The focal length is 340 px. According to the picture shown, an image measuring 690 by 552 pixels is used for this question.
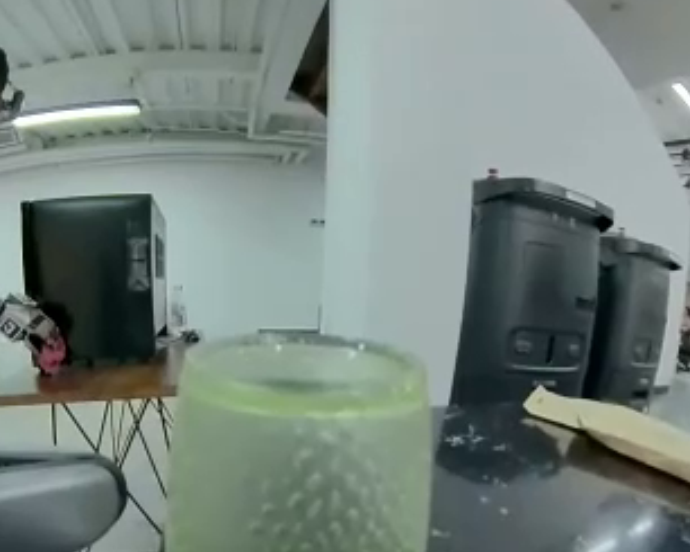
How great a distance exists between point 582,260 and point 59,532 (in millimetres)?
1327

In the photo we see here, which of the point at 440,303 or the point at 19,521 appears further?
the point at 440,303

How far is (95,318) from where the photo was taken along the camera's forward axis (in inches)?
31.53

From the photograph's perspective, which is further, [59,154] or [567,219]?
[59,154]

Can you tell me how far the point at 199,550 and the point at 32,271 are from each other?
1065mm

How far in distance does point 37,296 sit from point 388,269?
915 millimetres

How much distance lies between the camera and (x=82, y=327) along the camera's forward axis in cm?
78.0

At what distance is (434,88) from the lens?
74.2 centimetres

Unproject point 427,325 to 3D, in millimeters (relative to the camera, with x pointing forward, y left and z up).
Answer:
(733, -177, -100)

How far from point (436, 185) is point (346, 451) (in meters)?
0.745

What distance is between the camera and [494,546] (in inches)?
4.87

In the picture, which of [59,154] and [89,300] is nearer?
[89,300]

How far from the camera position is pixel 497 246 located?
1027mm

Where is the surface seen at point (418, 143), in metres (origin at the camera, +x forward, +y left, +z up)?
(0.724, -0.149, 0.272)

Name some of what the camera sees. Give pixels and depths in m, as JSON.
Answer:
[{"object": "cup", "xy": [296, 530], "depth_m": 0.044}]

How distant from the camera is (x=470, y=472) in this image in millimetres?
197

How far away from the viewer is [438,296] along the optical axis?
2.430 ft

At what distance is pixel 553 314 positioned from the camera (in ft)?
3.351
